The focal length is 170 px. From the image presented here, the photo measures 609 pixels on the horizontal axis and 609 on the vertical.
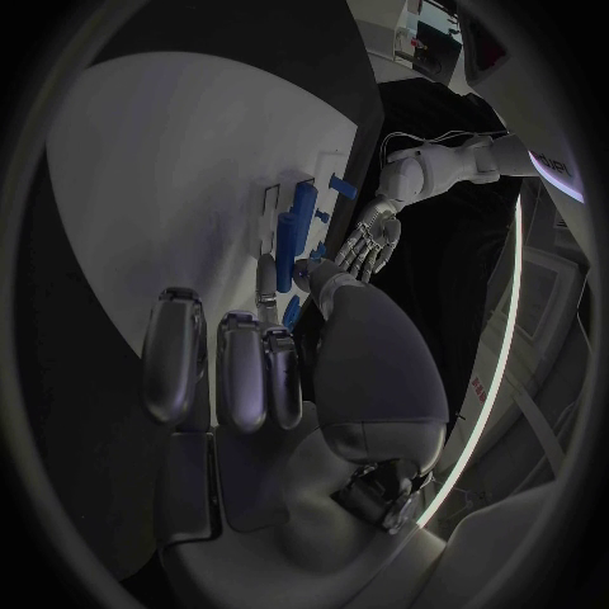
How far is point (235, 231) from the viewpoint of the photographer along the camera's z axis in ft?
0.390

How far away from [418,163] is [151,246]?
51.9 cm

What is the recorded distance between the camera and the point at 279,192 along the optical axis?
144mm

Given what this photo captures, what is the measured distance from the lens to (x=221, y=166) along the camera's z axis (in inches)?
3.20

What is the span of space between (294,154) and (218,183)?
87mm

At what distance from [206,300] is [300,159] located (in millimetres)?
138

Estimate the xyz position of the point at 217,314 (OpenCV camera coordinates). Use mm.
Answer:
(-73, 7, 141)

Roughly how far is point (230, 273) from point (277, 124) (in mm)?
102

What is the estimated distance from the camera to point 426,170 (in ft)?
1.040

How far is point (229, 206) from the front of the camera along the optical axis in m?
0.102

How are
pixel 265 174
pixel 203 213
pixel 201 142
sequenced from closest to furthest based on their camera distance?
pixel 201 142 < pixel 203 213 < pixel 265 174

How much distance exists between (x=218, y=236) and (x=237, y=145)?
0.050 m

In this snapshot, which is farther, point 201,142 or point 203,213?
point 203,213

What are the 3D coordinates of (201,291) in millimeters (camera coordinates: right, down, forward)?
(-71, -7, 111)

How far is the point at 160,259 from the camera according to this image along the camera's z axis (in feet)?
0.236

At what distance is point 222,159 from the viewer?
0.079m

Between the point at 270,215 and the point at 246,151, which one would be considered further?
the point at 270,215

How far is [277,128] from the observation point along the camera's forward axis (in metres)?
0.103

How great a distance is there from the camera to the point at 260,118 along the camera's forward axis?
0.086 metres

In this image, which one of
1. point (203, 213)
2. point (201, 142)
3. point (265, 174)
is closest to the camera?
point (201, 142)

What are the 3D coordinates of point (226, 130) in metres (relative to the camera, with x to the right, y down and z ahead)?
(-0.041, -0.077, 0.071)

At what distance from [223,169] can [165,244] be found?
1.89 inches
